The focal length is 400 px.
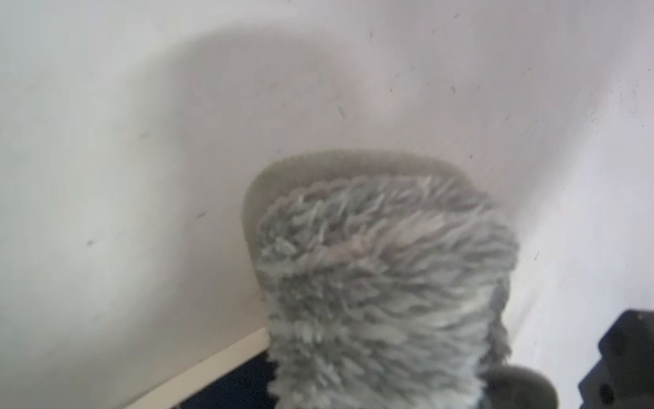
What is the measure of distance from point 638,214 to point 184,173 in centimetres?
46.3

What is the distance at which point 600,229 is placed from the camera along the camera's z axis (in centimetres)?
31.3

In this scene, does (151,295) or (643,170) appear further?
(643,170)

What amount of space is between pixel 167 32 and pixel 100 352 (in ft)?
0.196

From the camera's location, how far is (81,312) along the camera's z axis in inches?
2.70

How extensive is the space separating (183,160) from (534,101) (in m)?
0.196

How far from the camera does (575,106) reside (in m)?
0.264

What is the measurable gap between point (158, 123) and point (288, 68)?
37 mm

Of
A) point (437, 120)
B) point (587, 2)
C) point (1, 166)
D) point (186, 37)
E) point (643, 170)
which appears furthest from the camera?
point (643, 170)

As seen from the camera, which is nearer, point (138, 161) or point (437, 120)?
point (138, 161)

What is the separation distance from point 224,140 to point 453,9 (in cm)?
11.3

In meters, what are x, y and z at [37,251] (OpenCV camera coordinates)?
(-0.049, 0.007, 0.063)

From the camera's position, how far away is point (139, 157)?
7.5cm

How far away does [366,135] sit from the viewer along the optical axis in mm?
124

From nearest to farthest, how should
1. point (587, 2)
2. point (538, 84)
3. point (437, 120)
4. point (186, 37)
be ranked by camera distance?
point (186, 37), point (437, 120), point (538, 84), point (587, 2)

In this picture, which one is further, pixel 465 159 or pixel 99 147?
pixel 465 159

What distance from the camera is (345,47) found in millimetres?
117

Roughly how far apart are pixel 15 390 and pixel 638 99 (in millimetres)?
483

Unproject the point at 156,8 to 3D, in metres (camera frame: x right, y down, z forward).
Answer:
(-0.034, -0.036, 0.078)

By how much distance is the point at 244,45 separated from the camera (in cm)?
9.2

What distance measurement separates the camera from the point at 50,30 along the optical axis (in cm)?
6.5

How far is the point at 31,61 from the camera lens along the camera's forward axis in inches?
2.48

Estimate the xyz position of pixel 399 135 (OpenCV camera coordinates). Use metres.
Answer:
(0.023, -0.021, 0.137)
